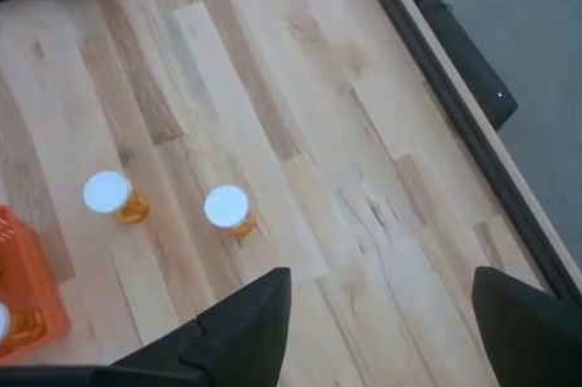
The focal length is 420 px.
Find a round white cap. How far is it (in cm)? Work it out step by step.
Pixel: (227, 208)
Edge pixels: (204, 206), (249, 206)
Apparent size = 249 - 204 = 45 px
True size ≈ 4.6 cm
Distance from the camera = focal length * true size / apparent size = 420 * 4.6 / 45 = 42.9 cm
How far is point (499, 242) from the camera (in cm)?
50.1
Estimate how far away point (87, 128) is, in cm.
51.6
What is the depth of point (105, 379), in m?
0.037
